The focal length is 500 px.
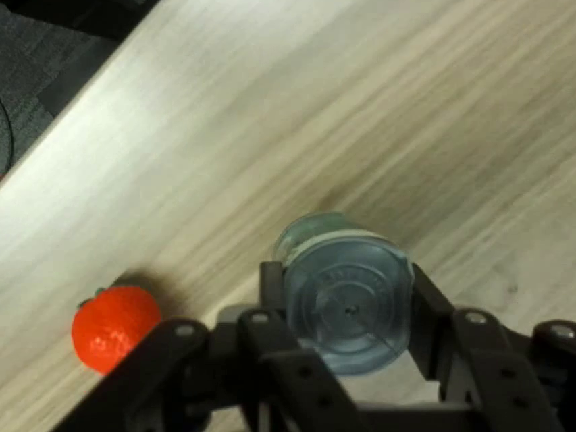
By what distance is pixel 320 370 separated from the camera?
97 mm

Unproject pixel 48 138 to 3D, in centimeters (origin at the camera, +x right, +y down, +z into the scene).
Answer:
(-11.7, -3.8, 23.4)

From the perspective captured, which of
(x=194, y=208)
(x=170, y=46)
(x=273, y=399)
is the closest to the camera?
(x=273, y=399)

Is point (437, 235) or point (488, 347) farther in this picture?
point (437, 235)

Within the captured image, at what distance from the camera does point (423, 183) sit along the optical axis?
0.816ft

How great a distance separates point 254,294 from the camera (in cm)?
26.1

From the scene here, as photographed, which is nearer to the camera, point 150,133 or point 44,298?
point 150,133

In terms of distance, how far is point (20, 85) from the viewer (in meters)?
1.245

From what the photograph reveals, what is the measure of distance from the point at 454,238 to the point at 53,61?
4.139 ft

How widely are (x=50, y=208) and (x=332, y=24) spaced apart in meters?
0.163

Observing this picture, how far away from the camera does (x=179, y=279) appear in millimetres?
258

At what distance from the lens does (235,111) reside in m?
0.235

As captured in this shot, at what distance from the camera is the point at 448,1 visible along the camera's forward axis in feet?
0.745

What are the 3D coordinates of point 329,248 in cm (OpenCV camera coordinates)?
(1.2, 1.0, 15.4)

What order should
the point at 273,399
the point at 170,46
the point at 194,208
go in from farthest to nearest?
1. the point at 194,208
2. the point at 170,46
3. the point at 273,399

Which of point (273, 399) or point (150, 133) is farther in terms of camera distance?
point (150, 133)

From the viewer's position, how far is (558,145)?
0.809 ft

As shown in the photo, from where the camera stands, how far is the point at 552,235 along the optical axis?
0.259 meters

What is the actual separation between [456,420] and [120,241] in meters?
0.197

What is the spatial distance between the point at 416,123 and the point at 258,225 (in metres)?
0.091

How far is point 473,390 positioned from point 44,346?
24.3 centimetres

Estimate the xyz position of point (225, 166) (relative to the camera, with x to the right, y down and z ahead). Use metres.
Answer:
(-0.031, -0.024, 0.242)

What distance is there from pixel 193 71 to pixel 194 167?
1.78 inches
